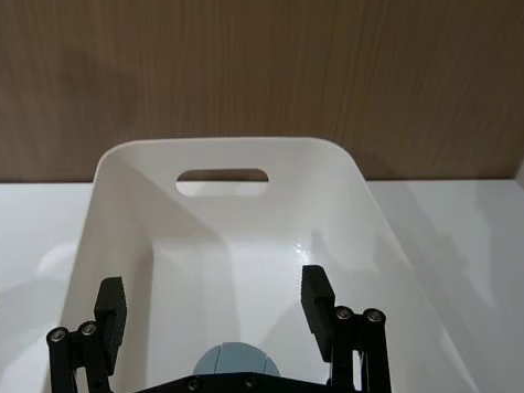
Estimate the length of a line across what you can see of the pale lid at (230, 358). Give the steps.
Actual size ≈ 4.1 cm
Opposite edges: (200, 358), (272, 359)
Apparent size = √((272 - 200)² + (359 - 358)²) = 72 px
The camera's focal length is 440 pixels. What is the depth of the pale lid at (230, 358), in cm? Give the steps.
Depth = focal length · actual size / apparent size = 440 · 4.1 / 72 = 25.1 cm
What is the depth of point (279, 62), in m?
0.41
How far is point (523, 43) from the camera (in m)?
0.40
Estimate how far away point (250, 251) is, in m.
0.40
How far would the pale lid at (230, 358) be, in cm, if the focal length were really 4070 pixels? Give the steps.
Depth = focal length · actual size / apparent size = 4070 · 4.1 / 72 = 231.8 cm
